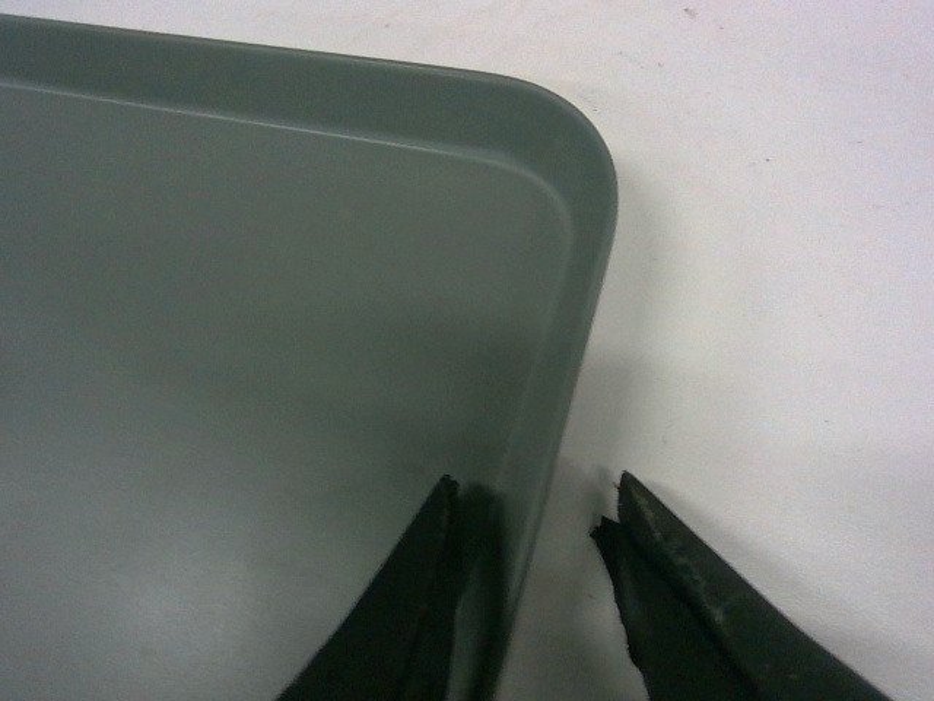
**Question:** how far in front of the tool tip is the tray at 264,323, along the approach
Measure in cm. Answer in JSON.
**Answer:** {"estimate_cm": 3.3}

**Question:** Where is the tray at 264,323 left-right relative to the gripper fingers, and how far, in cm? Answer in JSON. Use signs: + is right.
**Answer:** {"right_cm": -5.4}

